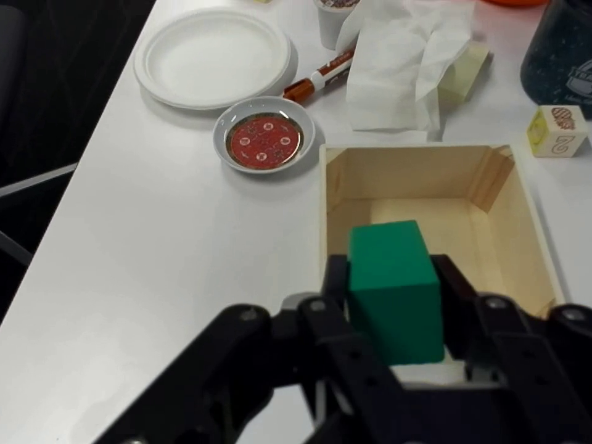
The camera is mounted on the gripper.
> Distance, the red-patterned dish at pixel (264, 140) to the wooden box at pixel (413, 173)? Say it as you would aloud.
Five inches.
> In this picture, how far from the camera is the green block at pixel (396, 327)? Say it as you would aloud.
Six inches.
> Which is at a greater distance from the camera, the wooden box at pixel (413, 173) or the red-patterned dish at pixel (264, 140)?
The red-patterned dish.
> From the viewpoint of this shot, is the point at (439, 195) under 6.6 inches away? Write 1 for yes and 0 for no.
0
> Give the depth of the point at (457, 146) relative to the camera. Say it as you would aloud.
Twelve inches.
> Camera distance of the point at (144, 115)? Say it as you would aloud.
Sixteen inches.
> Give the 3D distance separating the point at (457, 146) and the green block at pixel (396, 327). Say it as you would aloud.
Eight inches.
